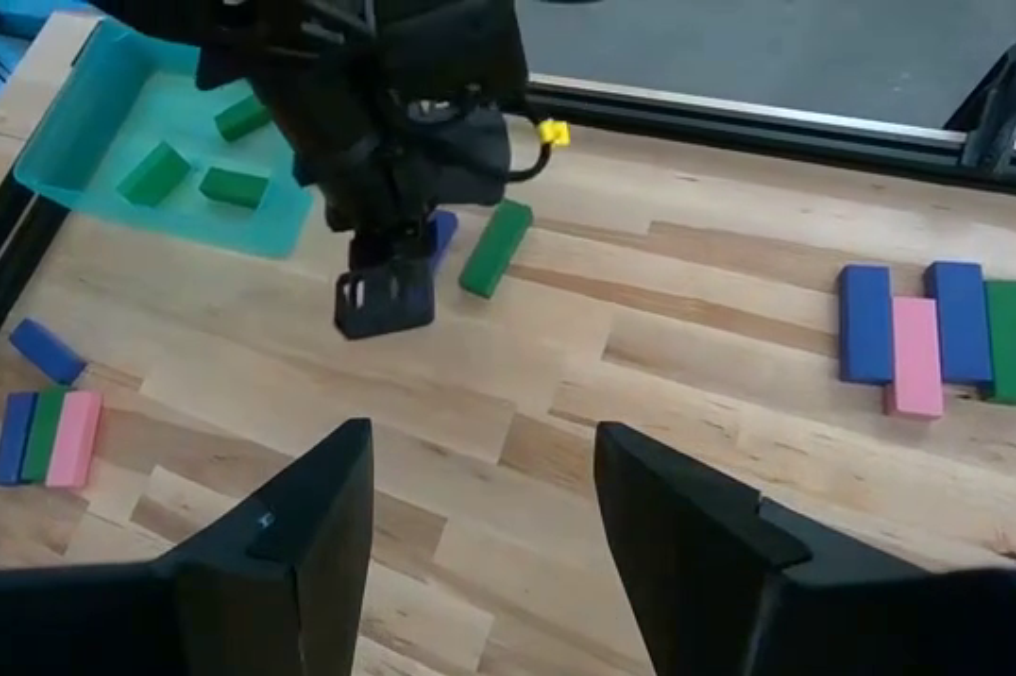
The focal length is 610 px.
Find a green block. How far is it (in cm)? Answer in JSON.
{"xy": [512, 218], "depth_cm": 45.6}
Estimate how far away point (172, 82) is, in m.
0.61
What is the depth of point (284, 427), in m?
0.45
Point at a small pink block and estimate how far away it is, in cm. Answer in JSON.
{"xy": [914, 389], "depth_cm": 35.7}
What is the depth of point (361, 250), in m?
0.37
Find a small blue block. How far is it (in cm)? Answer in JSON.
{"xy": [59, 361], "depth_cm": 50.7}
